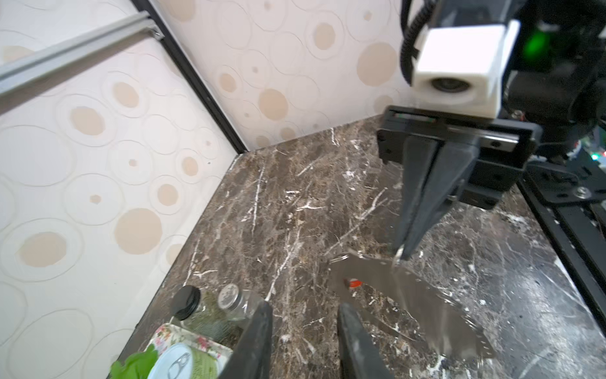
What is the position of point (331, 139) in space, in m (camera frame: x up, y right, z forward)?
(0.133, 0.081, 0.621)

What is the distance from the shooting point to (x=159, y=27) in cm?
61.9

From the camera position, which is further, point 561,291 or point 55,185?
point 55,185

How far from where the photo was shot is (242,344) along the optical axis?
0.227 ft

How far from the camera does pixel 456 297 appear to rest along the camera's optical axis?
0.271m

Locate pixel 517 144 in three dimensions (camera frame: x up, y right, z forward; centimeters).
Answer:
(2.8, 14.1, 14.3)

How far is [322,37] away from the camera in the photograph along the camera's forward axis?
0.572 meters

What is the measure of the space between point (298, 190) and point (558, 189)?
0.431 m

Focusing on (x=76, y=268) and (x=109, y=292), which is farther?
(x=109, y=292)

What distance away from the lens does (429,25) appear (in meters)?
0.101

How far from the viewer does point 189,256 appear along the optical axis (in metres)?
0.548

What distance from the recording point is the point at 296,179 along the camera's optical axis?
563mm

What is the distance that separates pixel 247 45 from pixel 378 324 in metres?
0.695

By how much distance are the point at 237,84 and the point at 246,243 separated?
49.3 centimetres

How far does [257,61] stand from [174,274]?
0.586m

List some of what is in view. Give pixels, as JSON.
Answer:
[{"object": "thin grey metal keyring", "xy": [416, 298]}]

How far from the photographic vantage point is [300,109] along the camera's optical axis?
0.723m

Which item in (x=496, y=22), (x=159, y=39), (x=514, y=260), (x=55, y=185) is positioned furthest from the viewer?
(x=159, y=39)
